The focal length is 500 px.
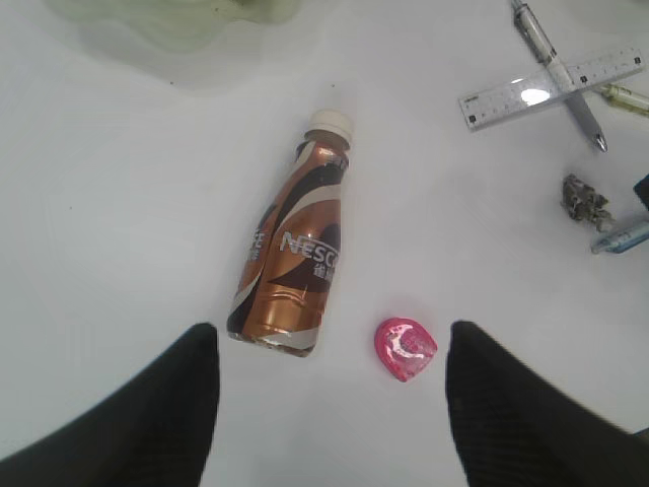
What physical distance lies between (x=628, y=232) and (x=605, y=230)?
0.016 metres

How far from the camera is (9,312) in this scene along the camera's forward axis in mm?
321

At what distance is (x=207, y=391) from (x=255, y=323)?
184 millimetres

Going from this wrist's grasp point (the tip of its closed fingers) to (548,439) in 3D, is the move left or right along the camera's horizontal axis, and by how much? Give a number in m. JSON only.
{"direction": "right", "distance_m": 0.030}

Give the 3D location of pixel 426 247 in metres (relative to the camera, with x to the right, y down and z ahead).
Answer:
(0.076, 0.015, 0.376)

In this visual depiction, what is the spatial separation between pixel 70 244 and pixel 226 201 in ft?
0.345

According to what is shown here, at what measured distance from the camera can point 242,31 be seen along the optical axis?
0.378 metres

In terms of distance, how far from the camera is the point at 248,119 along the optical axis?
1.208 feet

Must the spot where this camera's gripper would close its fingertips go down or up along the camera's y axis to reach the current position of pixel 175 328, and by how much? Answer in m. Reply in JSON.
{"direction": "down", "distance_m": 0.036}

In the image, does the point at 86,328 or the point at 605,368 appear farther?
the point at 605,368

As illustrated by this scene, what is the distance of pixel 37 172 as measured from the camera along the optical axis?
33.7 centimetres

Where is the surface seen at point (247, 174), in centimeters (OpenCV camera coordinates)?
(-5.6, -3.8, 36.1)

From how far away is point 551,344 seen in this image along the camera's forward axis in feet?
1.248

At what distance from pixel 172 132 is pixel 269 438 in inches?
8.73

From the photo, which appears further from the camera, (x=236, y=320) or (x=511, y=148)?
(x=511, y=148)

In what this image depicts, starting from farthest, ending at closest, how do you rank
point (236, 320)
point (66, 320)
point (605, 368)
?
point (605, 368), point (66, 320), point (236, 320)

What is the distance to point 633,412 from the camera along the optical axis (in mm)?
383

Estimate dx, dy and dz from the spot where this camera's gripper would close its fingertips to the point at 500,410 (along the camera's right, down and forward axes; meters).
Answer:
(0.029, 0.001, -0.032)

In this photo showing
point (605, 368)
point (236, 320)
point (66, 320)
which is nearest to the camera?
point (236, 320)

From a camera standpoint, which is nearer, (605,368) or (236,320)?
(236,320)

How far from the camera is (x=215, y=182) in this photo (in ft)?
1.170

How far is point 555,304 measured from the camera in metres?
0.386

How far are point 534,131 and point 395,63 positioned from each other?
126 millimetres

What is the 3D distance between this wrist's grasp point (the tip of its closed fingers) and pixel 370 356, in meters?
0.245

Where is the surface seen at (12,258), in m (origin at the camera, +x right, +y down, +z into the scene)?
(-0.203, 0.020, 0.326)

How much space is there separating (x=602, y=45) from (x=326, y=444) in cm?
39.4

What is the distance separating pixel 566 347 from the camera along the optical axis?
382 millimetres
